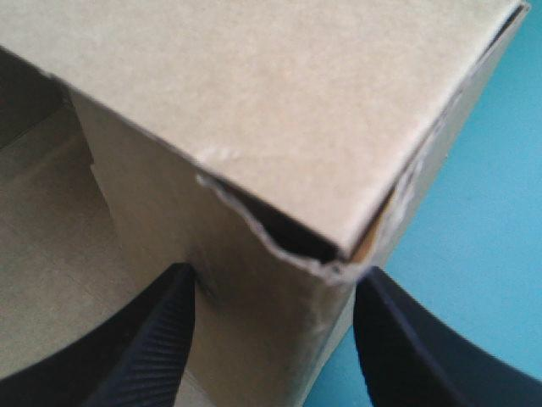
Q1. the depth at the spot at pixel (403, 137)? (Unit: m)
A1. about 0.087 m

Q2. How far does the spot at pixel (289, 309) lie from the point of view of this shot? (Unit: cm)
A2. about 9.7 cm

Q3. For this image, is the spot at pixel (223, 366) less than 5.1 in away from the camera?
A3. no

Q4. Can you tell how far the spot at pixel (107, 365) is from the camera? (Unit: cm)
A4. about 7.0 cm

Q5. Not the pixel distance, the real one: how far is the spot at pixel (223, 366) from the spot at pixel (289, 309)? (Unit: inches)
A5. about 3.7 in

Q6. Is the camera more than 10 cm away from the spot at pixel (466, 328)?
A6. yes

